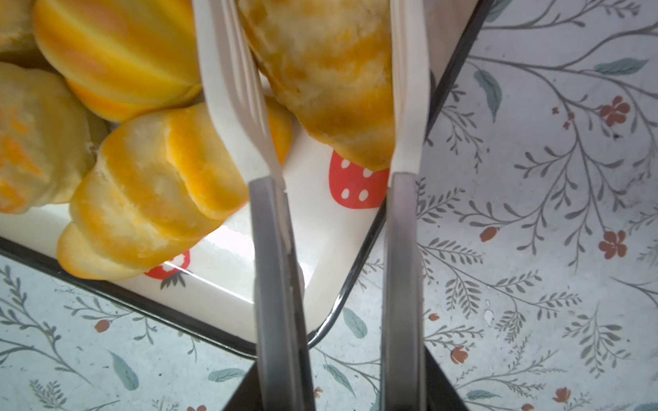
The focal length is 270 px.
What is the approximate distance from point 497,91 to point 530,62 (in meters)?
0.022

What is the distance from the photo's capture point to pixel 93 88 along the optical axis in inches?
4.48

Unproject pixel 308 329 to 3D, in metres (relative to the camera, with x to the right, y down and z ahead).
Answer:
(-0.011, 0.068, 0.160)

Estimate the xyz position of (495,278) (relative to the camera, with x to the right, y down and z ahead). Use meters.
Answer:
(0.106, 0.043, 0.162)

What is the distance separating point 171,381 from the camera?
0.190 metres

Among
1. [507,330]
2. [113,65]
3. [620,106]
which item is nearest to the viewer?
[113,65]

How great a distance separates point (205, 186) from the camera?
0.396ft

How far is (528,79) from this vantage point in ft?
0.446

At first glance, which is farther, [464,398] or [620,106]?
[464,398]

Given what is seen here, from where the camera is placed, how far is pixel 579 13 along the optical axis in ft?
0.418

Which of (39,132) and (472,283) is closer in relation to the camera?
(39,132)

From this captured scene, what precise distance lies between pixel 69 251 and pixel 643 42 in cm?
31.1

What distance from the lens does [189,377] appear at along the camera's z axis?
188mm

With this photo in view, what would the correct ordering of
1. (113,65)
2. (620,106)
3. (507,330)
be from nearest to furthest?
(113,65), (620,106), (507,330)

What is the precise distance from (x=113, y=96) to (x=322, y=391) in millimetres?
197

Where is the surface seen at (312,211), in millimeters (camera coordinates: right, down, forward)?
(-9, 3, 155)

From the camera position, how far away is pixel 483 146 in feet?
0.476

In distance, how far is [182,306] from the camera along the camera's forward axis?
0.165 meters

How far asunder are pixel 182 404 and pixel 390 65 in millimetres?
236

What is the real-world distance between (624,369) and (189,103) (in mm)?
316

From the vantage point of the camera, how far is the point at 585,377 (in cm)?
17.5

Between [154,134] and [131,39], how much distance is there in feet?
0.112

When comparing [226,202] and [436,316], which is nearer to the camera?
[226,202]
